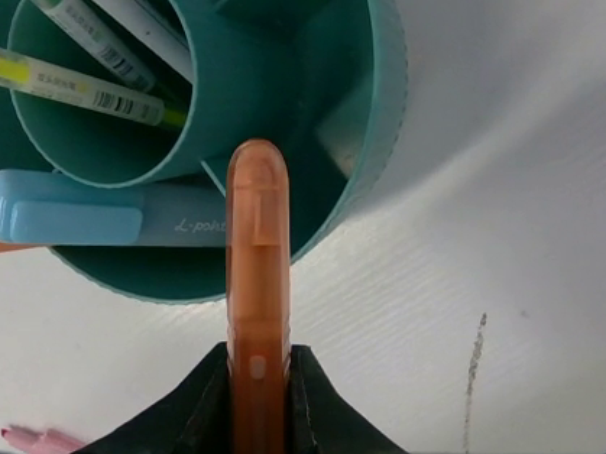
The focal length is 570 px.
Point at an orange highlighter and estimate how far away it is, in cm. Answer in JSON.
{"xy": [258, 174], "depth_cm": 11.7}
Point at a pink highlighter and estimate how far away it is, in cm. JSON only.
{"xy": [45, 447], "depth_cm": 36.6}
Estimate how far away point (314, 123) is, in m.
0.235
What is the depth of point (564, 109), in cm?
22.4
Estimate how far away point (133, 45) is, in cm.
18.0
